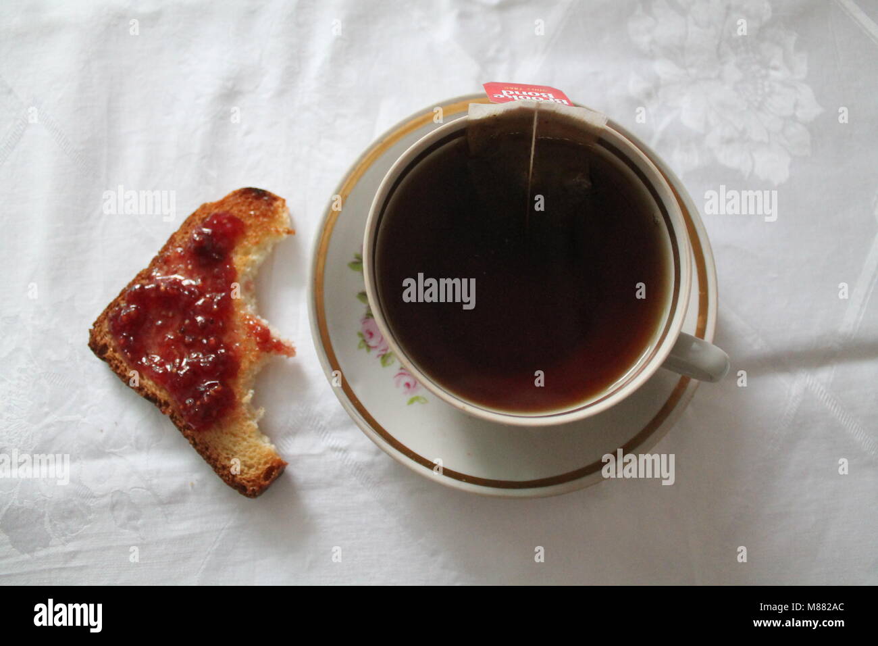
Judging by the image, how wide do you think the saucer seen at 438,421 is?
about 0.144 metres
With the gripper opened to 0.2 metres, will the toast slice fit between the fingers?
yes
How wide should I open the fingers to get around the tea bag?
about 0.044 metres
Please work out how wide the white teacup is.
about 0.098 metres
